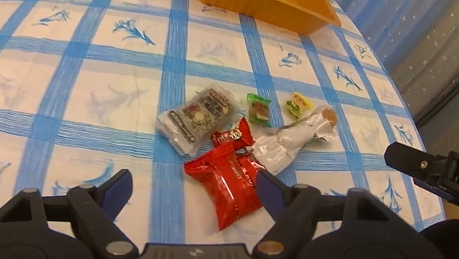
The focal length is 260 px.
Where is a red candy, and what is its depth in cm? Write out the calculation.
Pixel: (228, 183)
Endpoints: (207, 152), (242, 217)
Size in the image = √((242 − 207)² + (217 − 152)²) = 74 px
Physical size ≈ 6.1 cm
Depth = focal length × physical size / size in the image = 260 × 6.1 / 74 = 21.4 cm
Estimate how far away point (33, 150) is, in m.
0.196
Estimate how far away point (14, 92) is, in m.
0.222
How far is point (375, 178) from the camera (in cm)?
27.1
